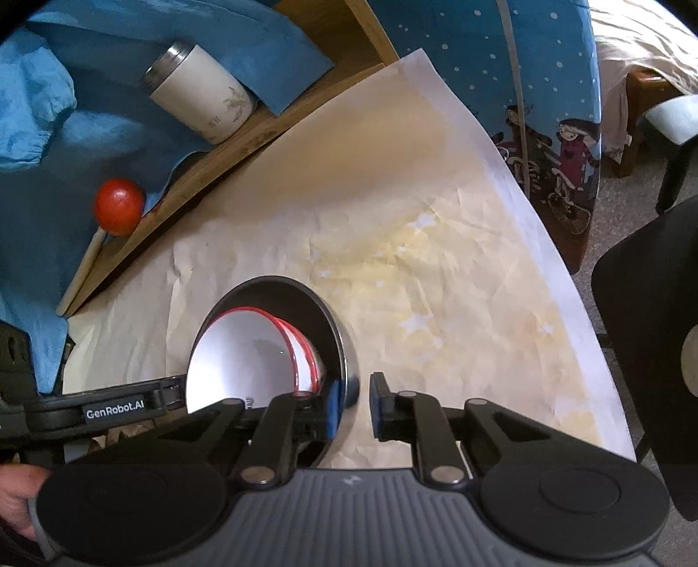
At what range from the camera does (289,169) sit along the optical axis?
25.4cm

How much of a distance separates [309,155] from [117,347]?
0.432 m

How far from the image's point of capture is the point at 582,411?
0.421ft

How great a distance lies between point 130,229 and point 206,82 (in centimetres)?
22.6

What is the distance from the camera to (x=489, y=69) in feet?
0.928

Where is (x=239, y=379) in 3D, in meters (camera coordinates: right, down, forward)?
(-0.061, 0.041, 0.164)

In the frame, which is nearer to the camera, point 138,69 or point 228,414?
point 228,414

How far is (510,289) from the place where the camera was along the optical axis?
0.174 metres

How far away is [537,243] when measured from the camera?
0.570ft

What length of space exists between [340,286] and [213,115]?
19.7 cm

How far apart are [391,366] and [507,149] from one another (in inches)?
16.35

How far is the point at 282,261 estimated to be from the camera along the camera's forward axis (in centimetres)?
26.6

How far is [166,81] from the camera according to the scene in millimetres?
196

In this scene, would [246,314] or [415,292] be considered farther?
[415,292]

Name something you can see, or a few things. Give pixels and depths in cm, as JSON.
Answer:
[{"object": "white red-rimmed bowls", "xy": [244, 353], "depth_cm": 16.3}]

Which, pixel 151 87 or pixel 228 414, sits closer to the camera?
pixel 228 414

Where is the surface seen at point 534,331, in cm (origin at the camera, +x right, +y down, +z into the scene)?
(10.0, 1.6, 16.0)

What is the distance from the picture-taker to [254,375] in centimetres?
16.2
